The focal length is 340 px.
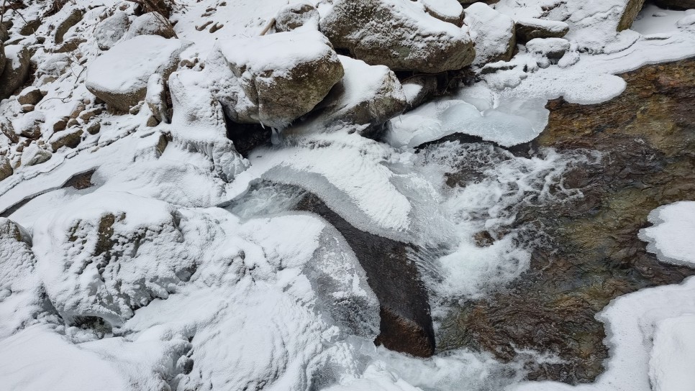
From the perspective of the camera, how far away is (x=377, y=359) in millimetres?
2805

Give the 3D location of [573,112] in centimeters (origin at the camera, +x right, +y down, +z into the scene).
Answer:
(332, -122, 505)

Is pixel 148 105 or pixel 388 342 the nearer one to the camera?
pixel 388 342

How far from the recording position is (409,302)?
314 centimetres

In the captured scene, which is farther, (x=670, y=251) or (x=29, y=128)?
(x=29, y=128)

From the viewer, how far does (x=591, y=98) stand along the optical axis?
5.21m

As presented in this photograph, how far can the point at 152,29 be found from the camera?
7.17m

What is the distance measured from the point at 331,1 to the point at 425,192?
4618 mm

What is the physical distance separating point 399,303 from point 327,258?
0.82m

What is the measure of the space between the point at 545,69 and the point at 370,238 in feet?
16.3

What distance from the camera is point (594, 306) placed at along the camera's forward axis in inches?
112

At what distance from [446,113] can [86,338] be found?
547 cm

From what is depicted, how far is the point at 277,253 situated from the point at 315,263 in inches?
16.8

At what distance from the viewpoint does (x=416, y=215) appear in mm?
3904

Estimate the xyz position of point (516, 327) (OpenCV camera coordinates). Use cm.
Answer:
(140, 110, 286)

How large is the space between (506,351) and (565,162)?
2691 mm

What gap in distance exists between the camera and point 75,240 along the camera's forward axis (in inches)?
122

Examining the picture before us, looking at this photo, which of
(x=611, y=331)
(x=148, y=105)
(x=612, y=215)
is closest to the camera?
(x=611, y=331)

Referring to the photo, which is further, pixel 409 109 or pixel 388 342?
pixel 409 109

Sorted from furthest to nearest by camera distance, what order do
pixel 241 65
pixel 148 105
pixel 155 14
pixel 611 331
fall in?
1. pixel 155 14
2. pixel 148 105
3. pixel 241 65
4. pixel 611 331

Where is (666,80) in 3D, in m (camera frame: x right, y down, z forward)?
(4.67, -1.69, 5.05)

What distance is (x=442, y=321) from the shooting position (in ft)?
9.96

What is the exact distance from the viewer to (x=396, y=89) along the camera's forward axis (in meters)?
4.98
